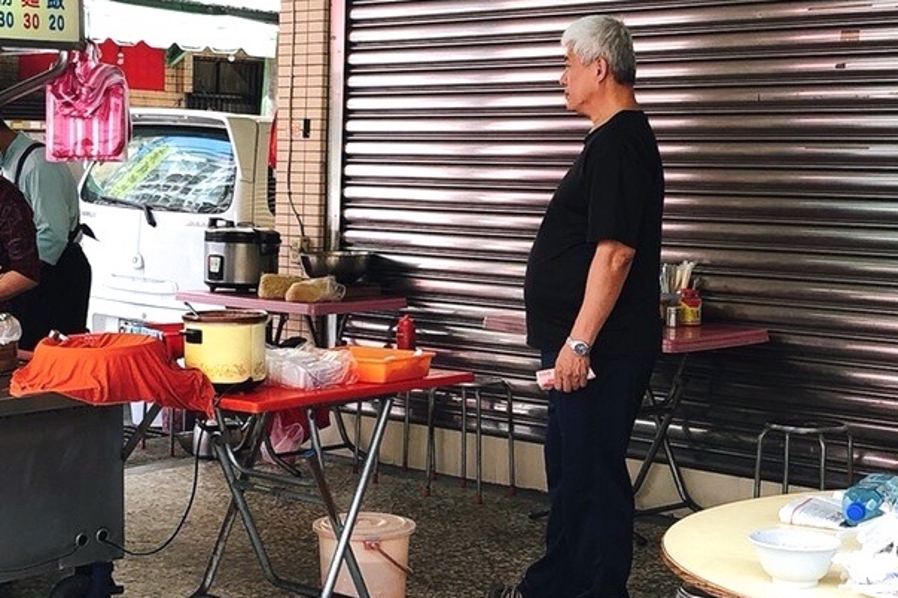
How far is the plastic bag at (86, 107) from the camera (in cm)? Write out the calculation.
Edge pixels: (86, 51), (86, 162)
True size ~ 37.8 cm
Apparent size = 162 - 51 = 111 px
Focal length ~ 1530 px
Depth = focal length * true size / apparent size = 1530 * 37.8 / 111 = 521.0 cm
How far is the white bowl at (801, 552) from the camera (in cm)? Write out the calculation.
Edge pixels: (749, 538), (840, 549)
True size ~ 16.8 cm
Apparent size = sqrt((840 - 749)**2 + (549 - 538)**2) = 92 px
Depth = focal length * true size / apparent size = 1530 * 16.8 / 92 = 279.4 cm
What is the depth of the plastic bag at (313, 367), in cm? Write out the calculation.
Edge pixels: (266, 367), (350, 367)
True size ~ 28.3 cm
Apparent size = 350 - 266 = 84 px
Depth = focal length * true size / apparent size = 1530 * 28.3 / 84 = 515.5 cm
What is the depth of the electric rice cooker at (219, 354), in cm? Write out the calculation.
Edge pixels: (183, 351), (267, 350)
True size ~ 26.9 cm
Apparent size = sqrt((267 - 183)**2 + (351 - 350)**2) = 84 px
Depth = focal length * true size / apparent size = 1530 * 26.9 / 84 = 490.0 cm
